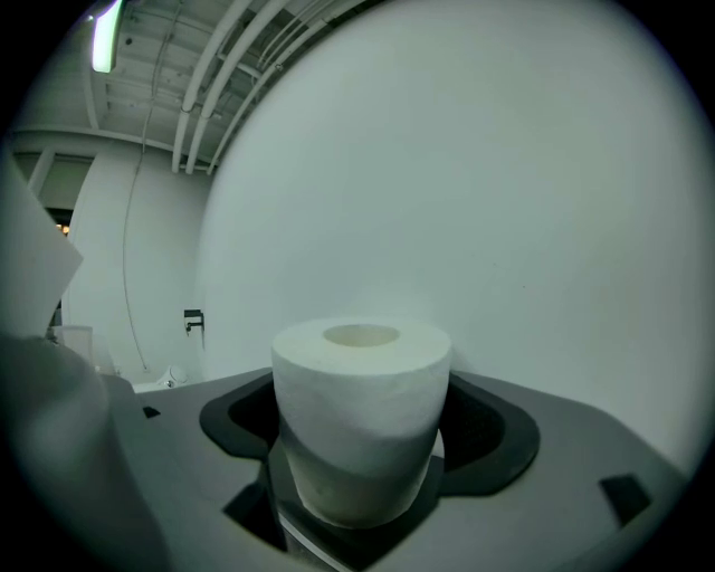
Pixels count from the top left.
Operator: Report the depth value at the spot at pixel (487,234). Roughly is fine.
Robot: 10 cm
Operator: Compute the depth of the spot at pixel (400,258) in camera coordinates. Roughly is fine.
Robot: 14 cm
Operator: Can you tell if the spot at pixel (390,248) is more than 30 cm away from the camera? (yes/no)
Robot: no
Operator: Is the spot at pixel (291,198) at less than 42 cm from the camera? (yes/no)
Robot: yes
